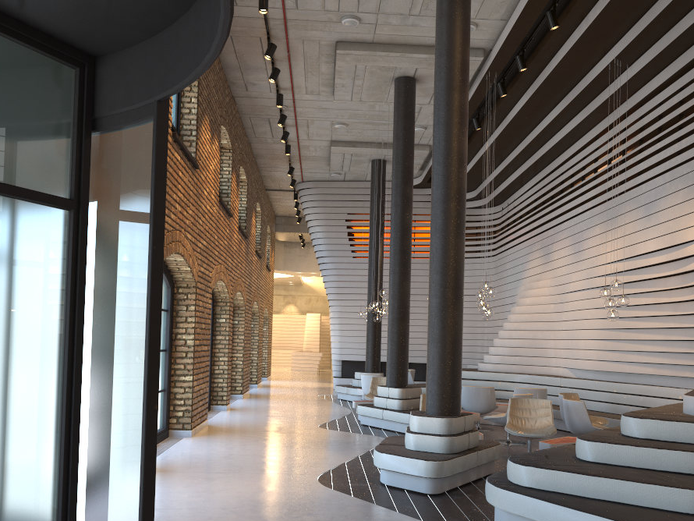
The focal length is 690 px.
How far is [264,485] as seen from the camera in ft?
21.9

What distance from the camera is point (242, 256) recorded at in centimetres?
1590

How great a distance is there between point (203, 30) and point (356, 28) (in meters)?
8.49

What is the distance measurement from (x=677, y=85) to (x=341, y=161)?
30.4ft

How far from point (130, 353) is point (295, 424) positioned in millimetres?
8986

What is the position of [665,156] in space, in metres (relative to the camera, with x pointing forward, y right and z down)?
(9.67, 4.43, -1.44)

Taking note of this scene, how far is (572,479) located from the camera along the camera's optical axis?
489cm

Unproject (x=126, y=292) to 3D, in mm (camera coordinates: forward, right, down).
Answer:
(3047, -972, 141)

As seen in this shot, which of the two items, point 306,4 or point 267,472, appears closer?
point 267,472

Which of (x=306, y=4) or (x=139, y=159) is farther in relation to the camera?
(x=306, y=4)

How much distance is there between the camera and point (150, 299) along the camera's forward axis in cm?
287

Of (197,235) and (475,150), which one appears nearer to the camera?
(197,235)

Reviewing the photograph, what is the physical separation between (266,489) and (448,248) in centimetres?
307

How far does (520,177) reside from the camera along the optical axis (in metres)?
16.3

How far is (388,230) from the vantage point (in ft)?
66.3

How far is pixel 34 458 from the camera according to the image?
2.89 m

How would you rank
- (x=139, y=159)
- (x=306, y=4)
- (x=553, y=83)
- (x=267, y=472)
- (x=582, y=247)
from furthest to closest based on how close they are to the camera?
(x=582, y=247) > (x=553, y=83) > (x=306, y=4) > (x=267, y=472) > (x=139, y=159)

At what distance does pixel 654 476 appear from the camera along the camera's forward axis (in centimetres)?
481

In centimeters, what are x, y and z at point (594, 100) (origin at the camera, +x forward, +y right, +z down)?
(1158, 409, -263)

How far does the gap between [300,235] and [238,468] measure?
22683 millimetres

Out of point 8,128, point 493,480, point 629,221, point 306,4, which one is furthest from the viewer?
point 629,221

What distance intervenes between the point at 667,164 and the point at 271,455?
6654mm

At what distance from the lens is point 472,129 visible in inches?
593
